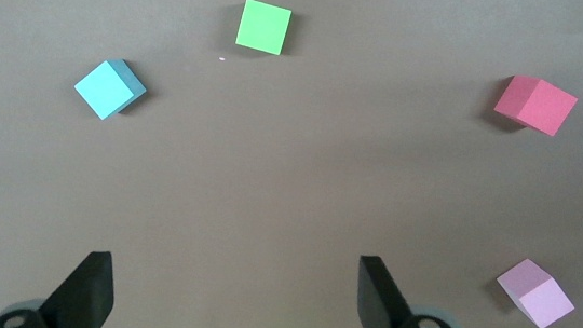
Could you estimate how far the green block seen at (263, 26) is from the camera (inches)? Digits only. 21.7
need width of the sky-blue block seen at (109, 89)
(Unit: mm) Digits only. 79
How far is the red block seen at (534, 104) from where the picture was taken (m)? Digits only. 0.564
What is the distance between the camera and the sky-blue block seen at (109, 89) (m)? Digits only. 0.561
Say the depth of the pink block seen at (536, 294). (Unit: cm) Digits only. 61.1
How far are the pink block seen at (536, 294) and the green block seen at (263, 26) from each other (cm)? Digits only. 55.6
